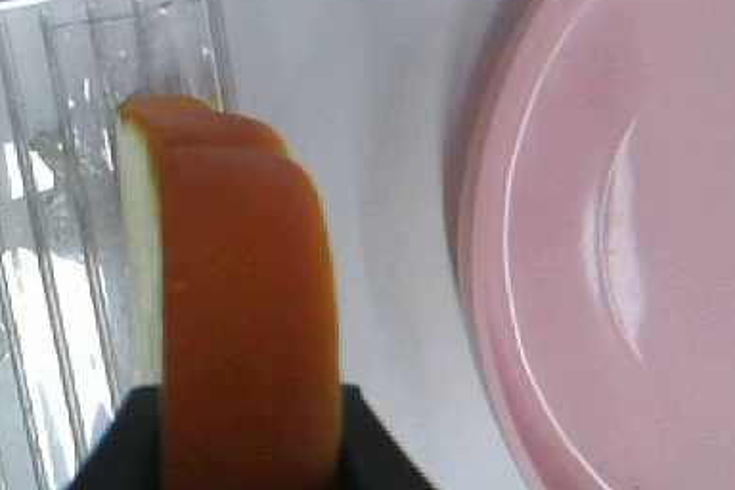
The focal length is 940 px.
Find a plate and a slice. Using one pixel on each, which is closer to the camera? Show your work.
Plate: pixel (655, 251), depth ≈ 23.9 cm
Slice: pixel (226, 228), depth ≈ 9.6 cm
Depths: 9.6 < 23.9
Closer to the camera: slice
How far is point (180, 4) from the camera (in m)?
0.226
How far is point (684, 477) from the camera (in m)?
0.247
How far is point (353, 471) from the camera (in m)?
0.095
